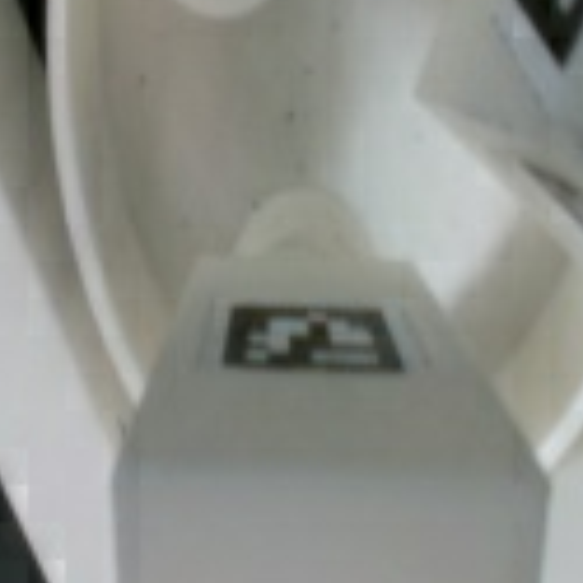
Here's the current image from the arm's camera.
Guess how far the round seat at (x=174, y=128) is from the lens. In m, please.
0.121 metres

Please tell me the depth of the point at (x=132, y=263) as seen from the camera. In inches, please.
4.7 inches

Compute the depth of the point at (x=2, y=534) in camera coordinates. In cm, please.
17.4 centimetres

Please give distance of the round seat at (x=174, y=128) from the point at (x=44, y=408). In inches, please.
1.5 inches

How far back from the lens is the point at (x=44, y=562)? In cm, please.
14.1 centimetres

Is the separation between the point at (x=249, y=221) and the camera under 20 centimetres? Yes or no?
Yes

